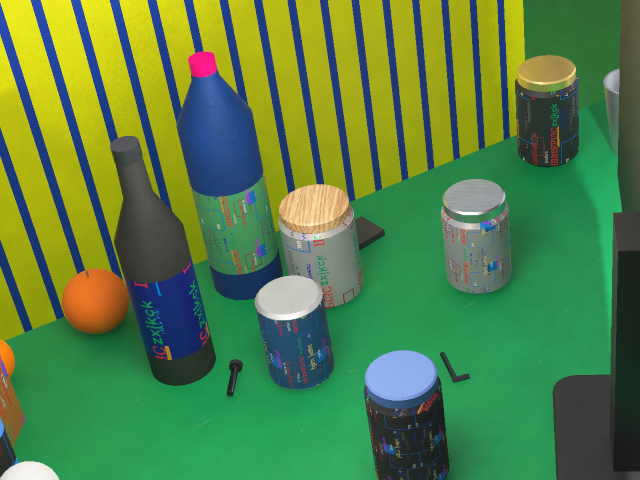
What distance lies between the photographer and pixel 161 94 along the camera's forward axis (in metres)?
1.776

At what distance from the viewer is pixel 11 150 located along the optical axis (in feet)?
5.612

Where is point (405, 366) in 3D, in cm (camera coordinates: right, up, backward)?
(8.1, -12.0, -113.1)

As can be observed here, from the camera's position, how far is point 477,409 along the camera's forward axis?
4.134 feet

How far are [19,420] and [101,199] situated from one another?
56.0 cm

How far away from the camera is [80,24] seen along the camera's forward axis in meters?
1.664

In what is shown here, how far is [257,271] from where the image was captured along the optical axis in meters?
1.440

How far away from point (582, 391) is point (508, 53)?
92.9 cm

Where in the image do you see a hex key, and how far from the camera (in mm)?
(451, 370), 1305 mm

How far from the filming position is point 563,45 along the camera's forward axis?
10.263 ft

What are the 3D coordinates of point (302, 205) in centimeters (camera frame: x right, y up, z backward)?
(-2.0, 4.0, -138.2)

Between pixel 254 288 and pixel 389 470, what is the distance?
367 millimetres

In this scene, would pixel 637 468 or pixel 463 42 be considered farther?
pixel 463 42

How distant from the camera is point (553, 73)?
1.541m

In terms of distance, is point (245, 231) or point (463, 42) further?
point (463, 42)

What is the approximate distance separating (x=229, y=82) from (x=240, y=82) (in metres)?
0.019

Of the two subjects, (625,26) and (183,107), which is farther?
(183,107)

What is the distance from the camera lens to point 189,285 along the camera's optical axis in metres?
1.291
